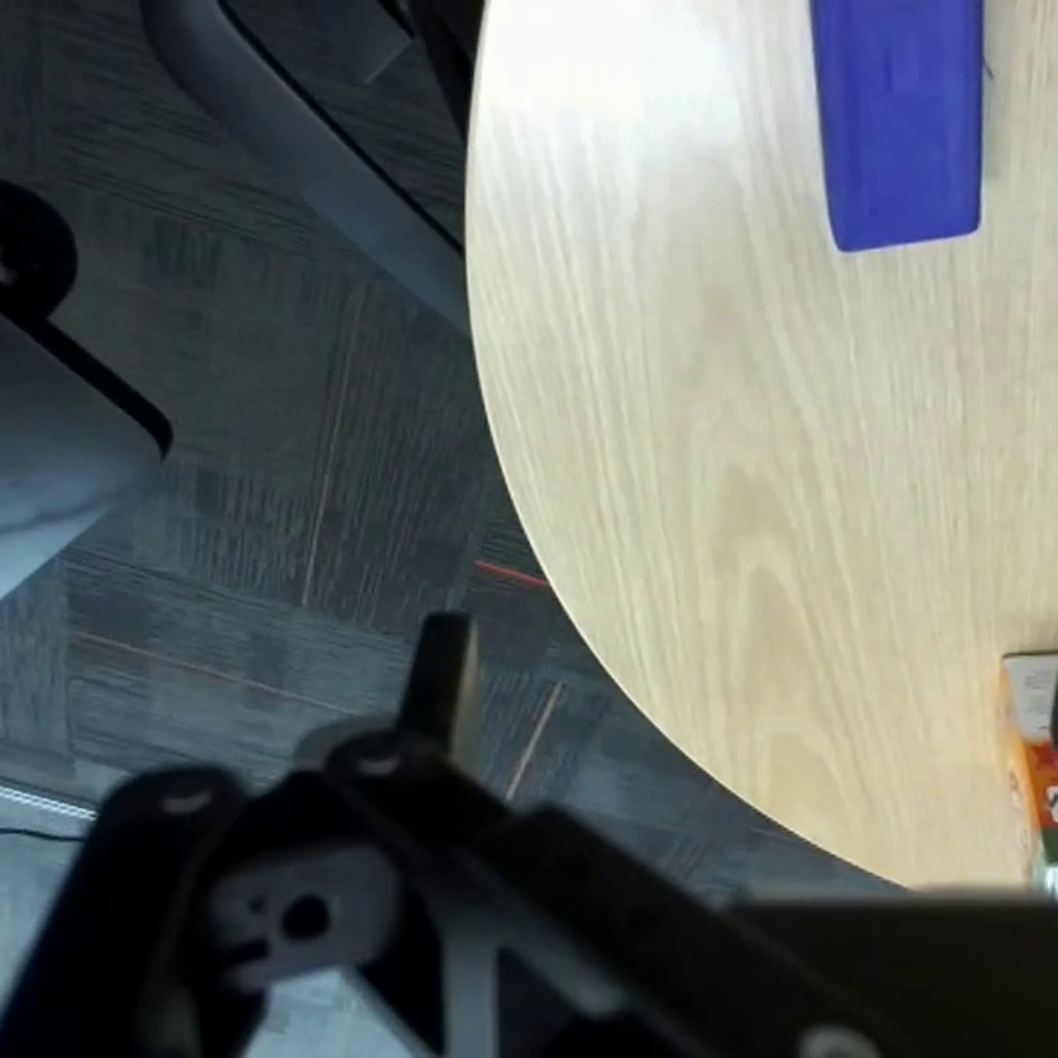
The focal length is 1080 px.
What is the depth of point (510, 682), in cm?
175.0
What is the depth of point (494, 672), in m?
1.738
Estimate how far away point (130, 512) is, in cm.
158.2
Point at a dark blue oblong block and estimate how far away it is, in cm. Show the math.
Pixel: (895, 46)
Edge pixels: (822, 125), (980, 125)
Apparent size = 980 − 822 = 158 px
Physical size ≈ 5.1 cm
Distance from the camera = focal length × physical size / apparent size = 1080 × 5.1 / 158 = 34.9 cm
